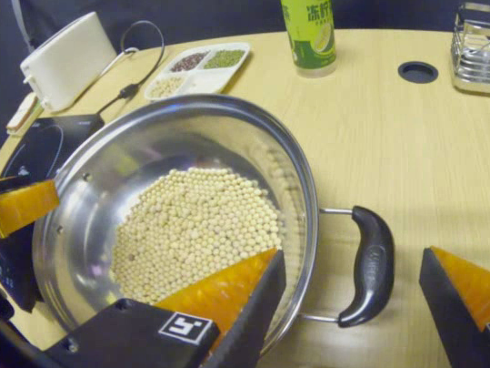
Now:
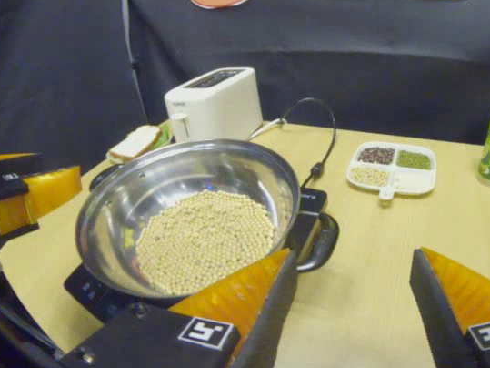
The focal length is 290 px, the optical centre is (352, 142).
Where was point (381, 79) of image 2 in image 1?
out of view
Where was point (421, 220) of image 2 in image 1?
hidden
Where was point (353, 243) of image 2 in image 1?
hidden
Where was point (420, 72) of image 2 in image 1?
out of view
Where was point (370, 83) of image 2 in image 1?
out of view
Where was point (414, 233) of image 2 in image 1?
hidden
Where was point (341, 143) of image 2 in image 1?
[173, 60]
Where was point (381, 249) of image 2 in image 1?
hidden
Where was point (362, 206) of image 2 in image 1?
hidden
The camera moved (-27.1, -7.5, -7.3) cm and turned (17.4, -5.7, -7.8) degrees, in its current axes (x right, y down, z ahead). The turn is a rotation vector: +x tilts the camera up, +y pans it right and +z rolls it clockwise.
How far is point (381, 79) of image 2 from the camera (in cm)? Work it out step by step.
Match in image 1: out of view, so can't triangulate
Depth by eye ≈ 71.4 cm
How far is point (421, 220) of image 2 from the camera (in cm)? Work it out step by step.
Match in image 1: hidden, so can't triangulate
Depth by eye ≈ 42.3 cm
